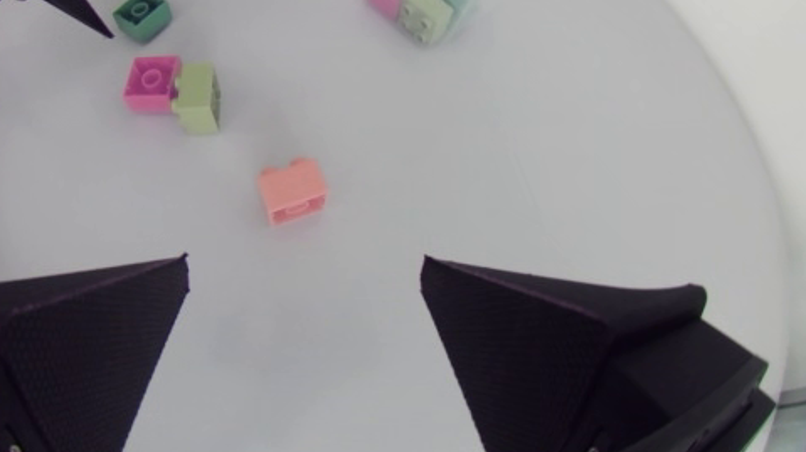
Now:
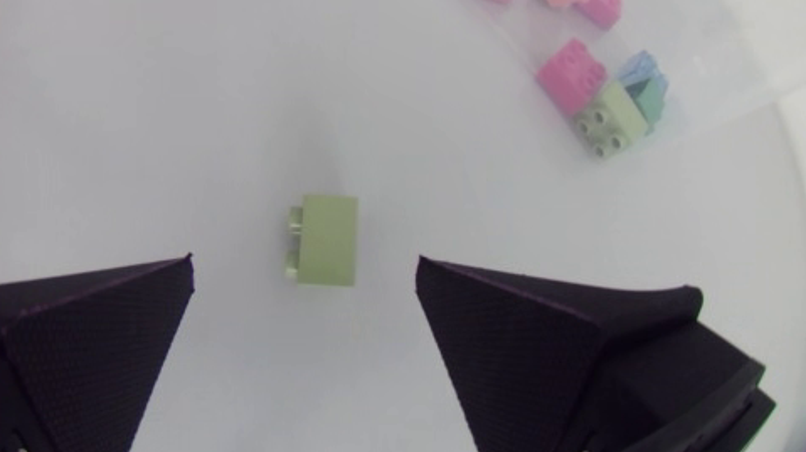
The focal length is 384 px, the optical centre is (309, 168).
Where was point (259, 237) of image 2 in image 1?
[165, 111]
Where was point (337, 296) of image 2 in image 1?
[213, 139]
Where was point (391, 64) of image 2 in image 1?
[253, 7]
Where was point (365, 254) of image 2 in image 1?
[232, 112]
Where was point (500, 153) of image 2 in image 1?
[331, 48]
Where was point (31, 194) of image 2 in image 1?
[23, 116]
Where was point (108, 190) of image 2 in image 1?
[74, 102]
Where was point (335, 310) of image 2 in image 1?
[212, 147]
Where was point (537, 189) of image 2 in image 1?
[363, 67]
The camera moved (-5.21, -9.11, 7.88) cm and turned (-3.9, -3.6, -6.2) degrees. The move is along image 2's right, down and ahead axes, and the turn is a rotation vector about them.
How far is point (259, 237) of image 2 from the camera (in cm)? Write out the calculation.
In image 1: (165, 111)
Lens distortion: too large to triangulate
Depth ≈ 15.7 cm
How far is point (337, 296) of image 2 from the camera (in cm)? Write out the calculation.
In image 1: (213, 139)
Lens distortion: small
With the camera's turn undone = (213, 139) rotated by (3.9, 3.6, 6.2) degrees = (243, 104)
Parallax in y = 104 - 296 = -192 px
Pixels from centre = 104 - 168 = -64 px
Depth = (focal length * move down - pixels from centre * move ahead) / parallax = (384 * (-9.11) - (-64) * 7.88) / (-192) = (-3498.24 - (-504.32)) / (-192) = -2993.92 / (-192) = 15.6 cm
